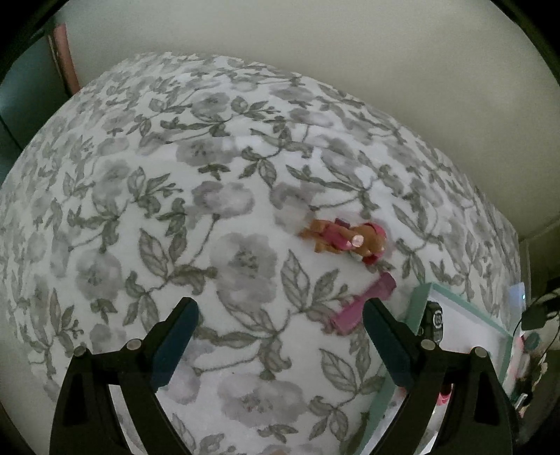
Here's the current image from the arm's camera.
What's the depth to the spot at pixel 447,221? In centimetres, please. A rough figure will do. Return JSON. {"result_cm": 24}
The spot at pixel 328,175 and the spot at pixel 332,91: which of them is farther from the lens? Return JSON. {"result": "spot at pixel 332,91"}
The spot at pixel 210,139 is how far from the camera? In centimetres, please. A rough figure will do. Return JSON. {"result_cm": 23}
